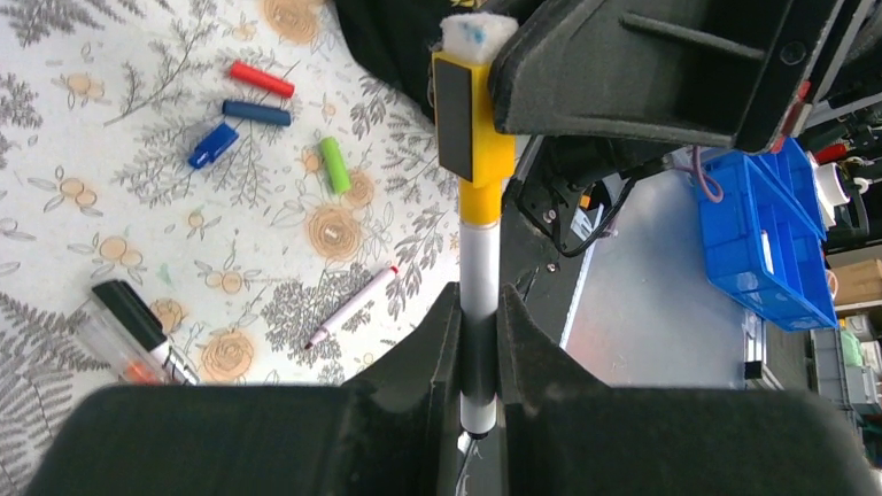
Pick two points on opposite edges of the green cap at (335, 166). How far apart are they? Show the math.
Physical size ≈ 4.1 cm
Edge pixels: (326, 138), (343, 192)
Size in the image = √((343 - 326)² + (192 - 138)²) = 57 px
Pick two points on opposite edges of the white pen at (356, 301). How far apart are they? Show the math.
Physical size ≈ 8.7 cm
Edge pixels: (304, 348), (395, 267)
Size in the image = √((395 - 304)² + (348 - 267)²) = 122 px
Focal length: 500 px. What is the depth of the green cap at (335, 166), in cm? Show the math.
Depth = focal length · physical size / size in the image = 500 · 4.1 / 57 = 36.0 cm
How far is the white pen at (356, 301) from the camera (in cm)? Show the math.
Depth = focal length · physical size / size in the image = 500 · 8.7 / 122 = 35.7 cm
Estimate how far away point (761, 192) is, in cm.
83.6
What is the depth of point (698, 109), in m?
0.131
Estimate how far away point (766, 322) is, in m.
0.880
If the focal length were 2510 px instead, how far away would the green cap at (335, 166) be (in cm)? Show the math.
Depth = focal length · physical size / size in the image = 2510 · 4.1 / 57 = 180.5 cm
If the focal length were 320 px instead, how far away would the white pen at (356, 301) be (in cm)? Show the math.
Depth = focal length · physical size / size in the image = 320 · 8.7 / 122 = 22.8 cm
